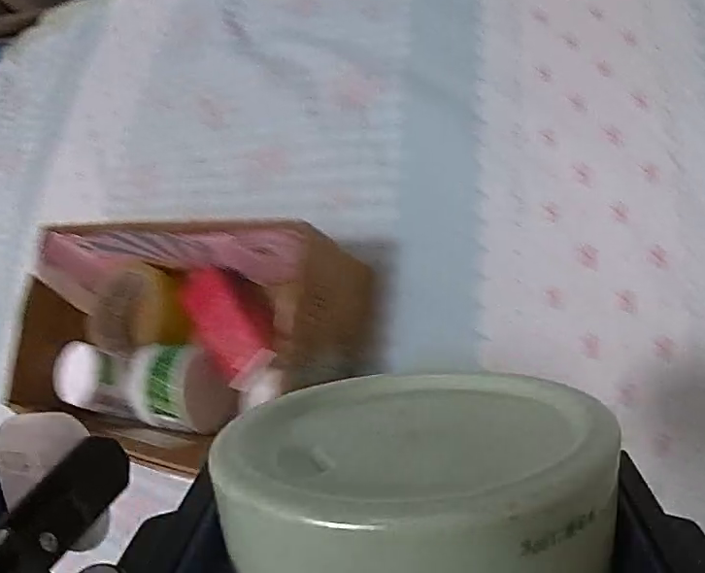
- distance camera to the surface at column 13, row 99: 33.1 inches
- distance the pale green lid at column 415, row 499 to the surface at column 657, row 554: 1.6 inches
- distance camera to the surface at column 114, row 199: 23.5 inches
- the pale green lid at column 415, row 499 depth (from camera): 3.0 inches
